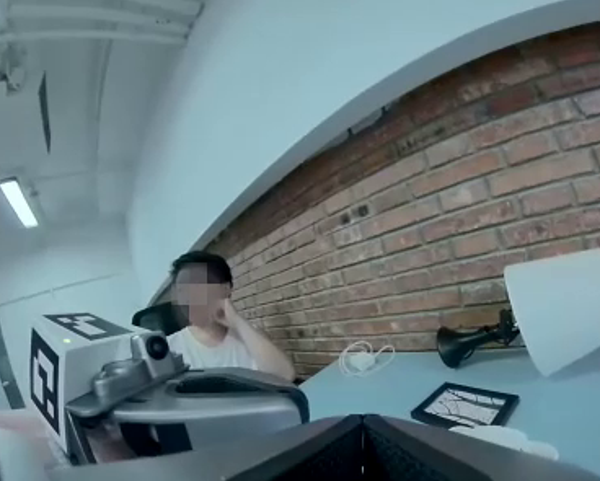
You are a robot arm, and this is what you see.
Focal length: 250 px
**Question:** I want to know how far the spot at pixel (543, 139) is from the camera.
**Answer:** 353 millimeters from the camera.

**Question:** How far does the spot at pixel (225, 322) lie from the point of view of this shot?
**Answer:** That's 773 millimeters.

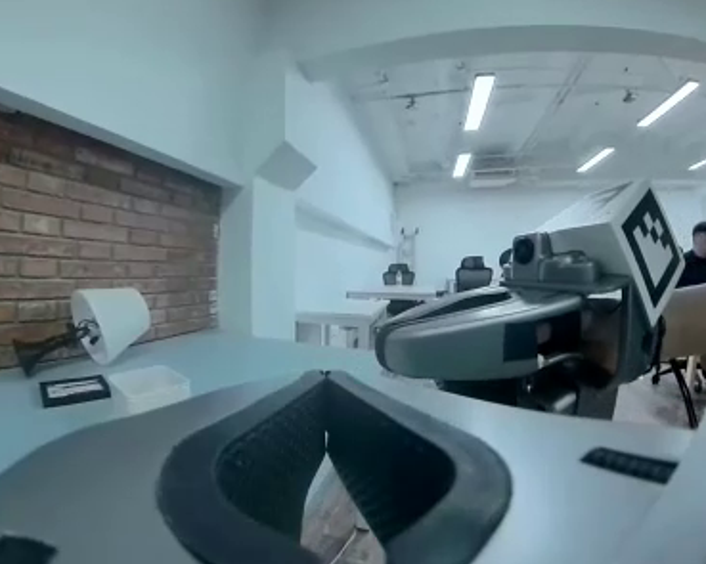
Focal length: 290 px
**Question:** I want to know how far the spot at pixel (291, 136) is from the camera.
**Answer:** 1207 millimeters from the camera.

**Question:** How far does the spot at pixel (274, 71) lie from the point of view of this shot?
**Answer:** That's 1155 millimeters.

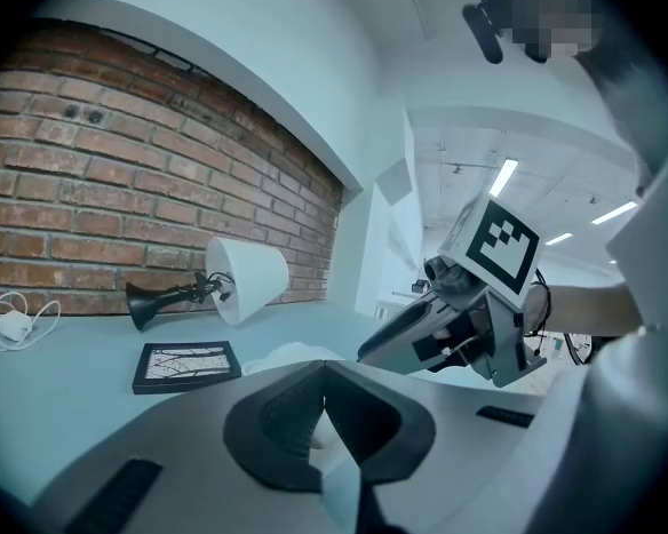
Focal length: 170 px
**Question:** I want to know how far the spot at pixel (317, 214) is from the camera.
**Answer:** 832 millimeters from the camera.

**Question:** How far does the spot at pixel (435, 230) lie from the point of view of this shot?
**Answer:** That's 4535 millimeters.

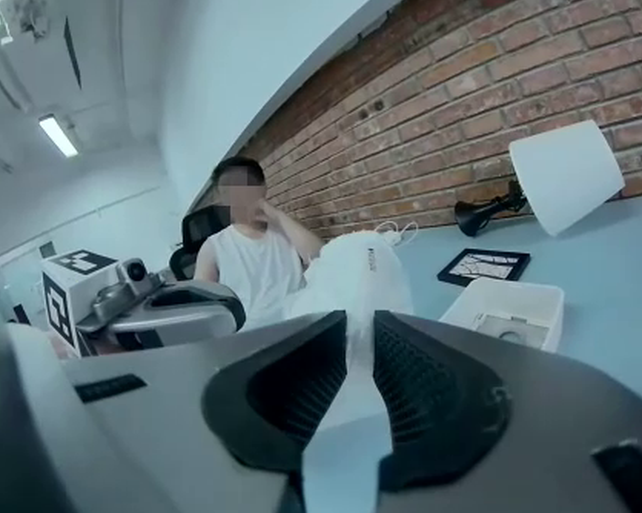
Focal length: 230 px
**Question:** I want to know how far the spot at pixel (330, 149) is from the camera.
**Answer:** 865 millimeters from the camera.

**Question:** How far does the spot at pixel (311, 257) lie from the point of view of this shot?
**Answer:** That's 877 millimeters.

